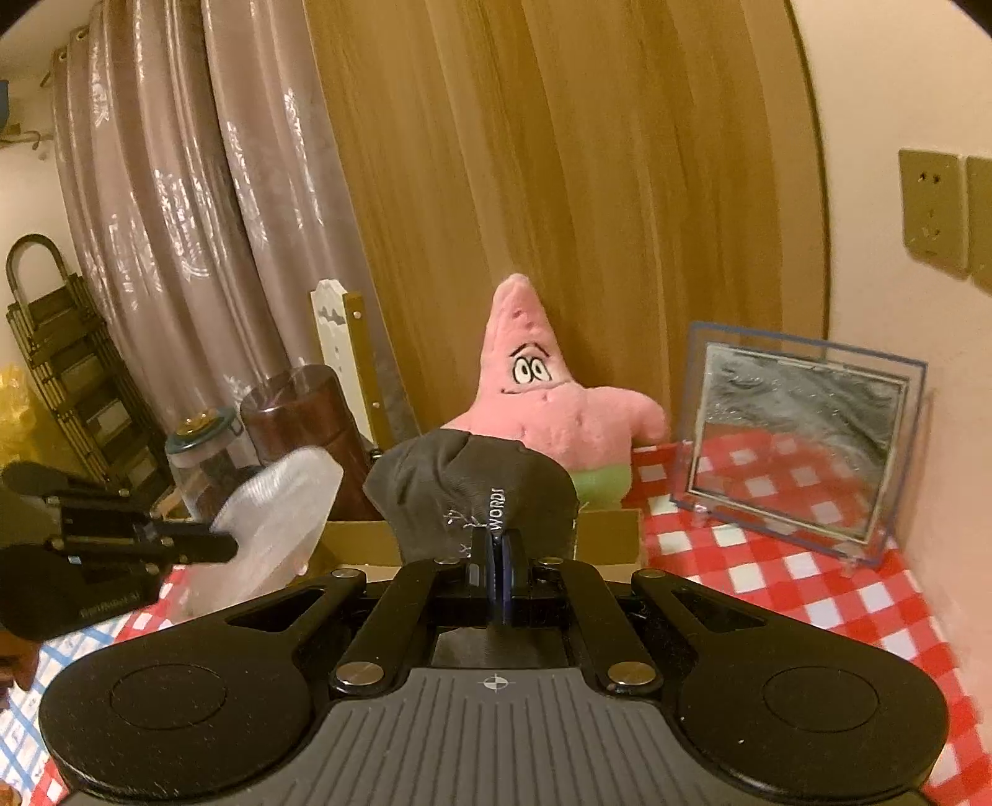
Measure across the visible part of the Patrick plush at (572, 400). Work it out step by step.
Real span ≈ 18.6 cm
Edges: (482, 350), (649, 444)
Apparent span = √((649 − 482)² + (444 − 350)²) = 192 px
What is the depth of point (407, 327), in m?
0.496
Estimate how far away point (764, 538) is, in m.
0.362
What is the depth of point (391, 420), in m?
1.085
